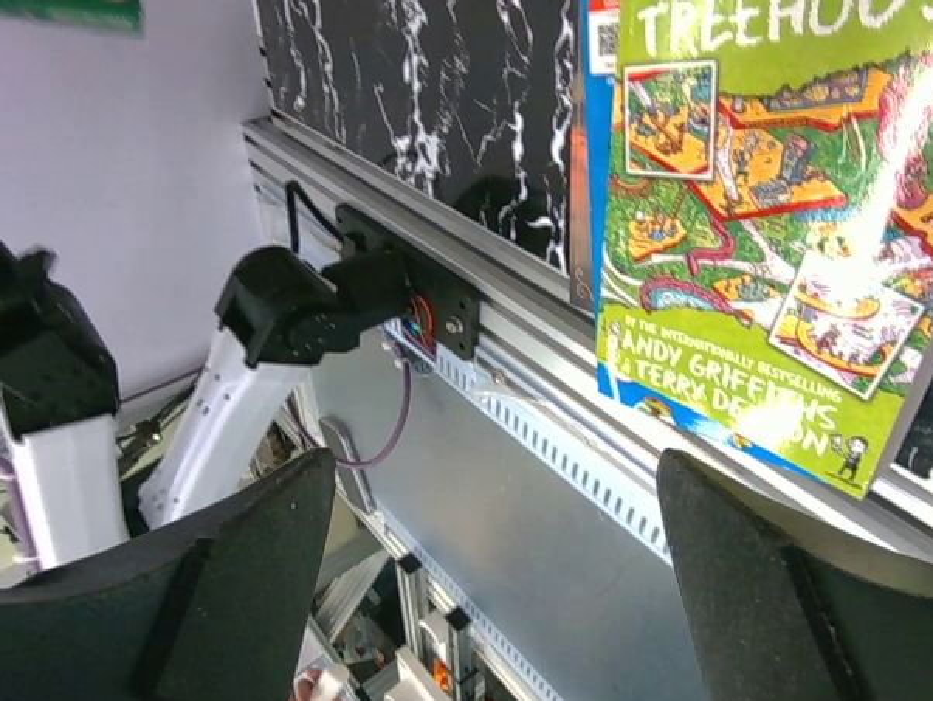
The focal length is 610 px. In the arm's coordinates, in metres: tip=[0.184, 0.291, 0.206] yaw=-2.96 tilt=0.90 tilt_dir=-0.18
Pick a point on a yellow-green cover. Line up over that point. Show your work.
Yellow-green cover: at (800, 163)
Where the gripper would land: (765, 304)
Offset right in the picture ≈ 0.001 m
Offset up in the picture ≈ 0.050 m
Picture right, in the arm's axes = (cos(yaw), sin(yaw)) = (cos(-2.96), sin(-2.96)) = (-0.984, -0.181)
Picture up, in the arm's axes = (-sin(yaw), cos(yaw)) = (0.181, -0.984)
Move = offset right × picture right + offset up × picture up = 0.001 × (-0.984, -0.181) + 0.050 × (0.181, -0.984) = (0.008, -0.049) m
Target = tip + move = (0.184, 0.291) + (0.008, -0.049) = (0.192, 0.242) m
Length of the move = √(0.008² + (-0.049)²) = 0.050 m
Lined up already (within 0.02 m)? 0.050 ≥ 0.02, so no
